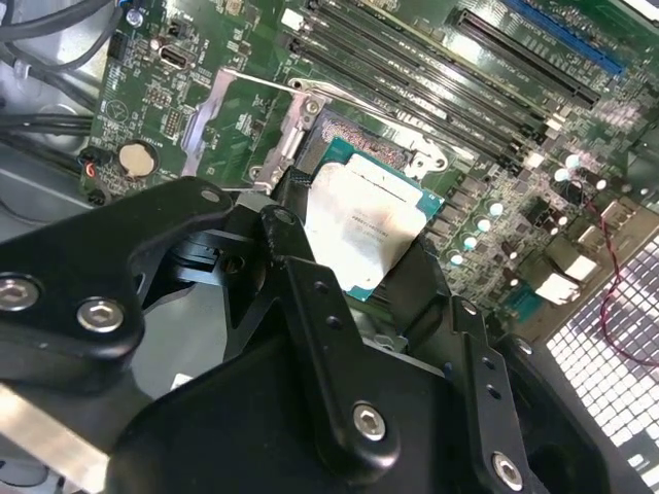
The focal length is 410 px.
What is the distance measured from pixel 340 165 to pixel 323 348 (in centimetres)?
7.9

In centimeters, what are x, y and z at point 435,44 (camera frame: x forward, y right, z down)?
(21.1, 5.6, -10.4)

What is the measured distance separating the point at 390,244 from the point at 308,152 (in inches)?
4.16

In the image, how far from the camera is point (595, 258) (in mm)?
248

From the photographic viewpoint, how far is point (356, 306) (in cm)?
29.5

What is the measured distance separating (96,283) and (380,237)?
0.335 ft

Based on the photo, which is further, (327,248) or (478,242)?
(478,242)

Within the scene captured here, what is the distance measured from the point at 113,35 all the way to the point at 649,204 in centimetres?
30.5

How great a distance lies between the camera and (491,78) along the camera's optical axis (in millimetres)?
219

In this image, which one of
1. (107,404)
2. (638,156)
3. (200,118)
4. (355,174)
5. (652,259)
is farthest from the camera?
(652,259)

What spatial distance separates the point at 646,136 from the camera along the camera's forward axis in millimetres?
233

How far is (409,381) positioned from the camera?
88 mm

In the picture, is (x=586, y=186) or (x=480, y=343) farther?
(x=586, y=186)

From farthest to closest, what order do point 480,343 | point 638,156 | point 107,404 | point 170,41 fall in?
point 638,156 → point 170,41 → point 480,343 → point 107,404

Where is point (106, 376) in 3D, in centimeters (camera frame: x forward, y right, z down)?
(6.1, -3.3, 2.0)

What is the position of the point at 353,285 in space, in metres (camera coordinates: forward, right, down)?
(0.162, 0.010, 0.016)

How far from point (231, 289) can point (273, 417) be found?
5.2 centimetres

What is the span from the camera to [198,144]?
0.613 feet

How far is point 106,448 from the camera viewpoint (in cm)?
5.6

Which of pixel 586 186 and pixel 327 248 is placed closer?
pixel 327 248

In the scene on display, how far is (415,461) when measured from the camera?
0.070 meters

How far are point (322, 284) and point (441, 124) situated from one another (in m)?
0.173

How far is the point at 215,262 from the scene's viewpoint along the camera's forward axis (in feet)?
0.352
